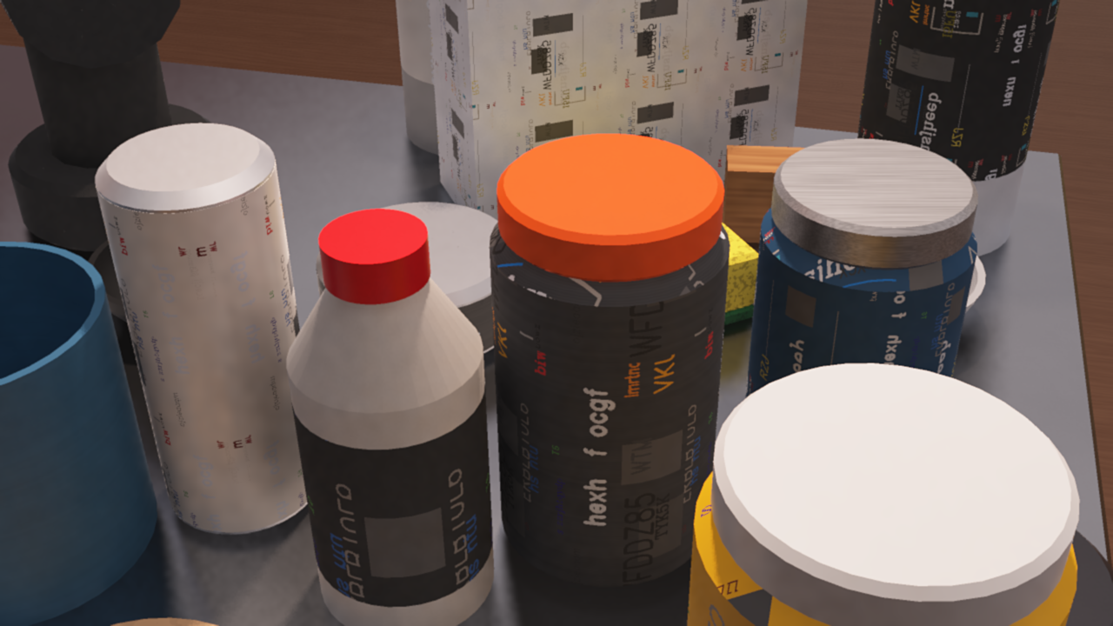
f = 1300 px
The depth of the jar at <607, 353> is 36.6cm.
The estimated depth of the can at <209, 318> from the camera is 39.3cm.
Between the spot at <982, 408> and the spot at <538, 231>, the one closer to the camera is the spot at <982, 408>.
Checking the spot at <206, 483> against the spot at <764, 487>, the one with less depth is the spot at <764, 487>.
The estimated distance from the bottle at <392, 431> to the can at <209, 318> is 7.5cm.
